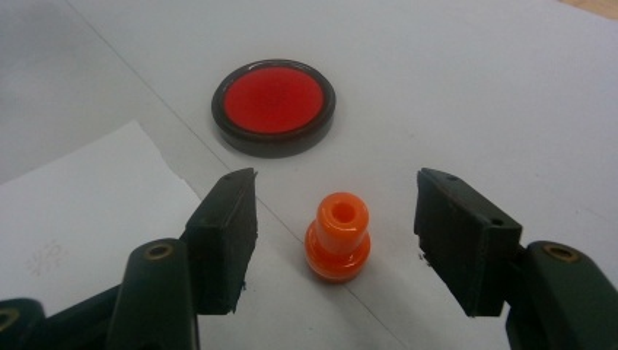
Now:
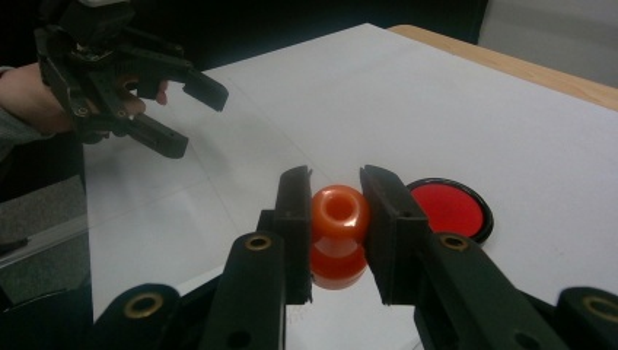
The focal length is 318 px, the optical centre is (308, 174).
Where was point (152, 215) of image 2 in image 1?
out of view
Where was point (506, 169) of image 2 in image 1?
[367, 46]
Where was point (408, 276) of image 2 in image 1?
on the gripper
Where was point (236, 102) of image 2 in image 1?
out of view
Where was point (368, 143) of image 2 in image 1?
[201, 27]
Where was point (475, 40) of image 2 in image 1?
out of view
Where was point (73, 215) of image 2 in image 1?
out of view
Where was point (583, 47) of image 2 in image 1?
out of view
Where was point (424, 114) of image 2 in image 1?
out of view
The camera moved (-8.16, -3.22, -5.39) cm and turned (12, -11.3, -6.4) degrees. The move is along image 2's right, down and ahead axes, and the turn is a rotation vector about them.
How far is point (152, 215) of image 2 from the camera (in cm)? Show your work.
In image 1: out of view, so can't triangulate
Depth by eye ≈ 27.4 cm
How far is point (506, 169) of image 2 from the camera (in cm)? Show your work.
In image 1: (367, 46)
Lens distortion: small
Without the rotation = (367, 46) rotated by (-12, 11.3, 6.4) degrees = (440, 124)
Disparity in x = 440 − 506 = -66 px
Pixels from centre = 440 − 308 = 132 px
Depth = (focal length × move right − pixels from centre × move ahead) / disparity = (318 × (-8.16) − 132 × (-5.39)) / (-66) = (-2594.88 − (-711.48)) / (-66) = -1883.4 / (-66) = 28.5 cm
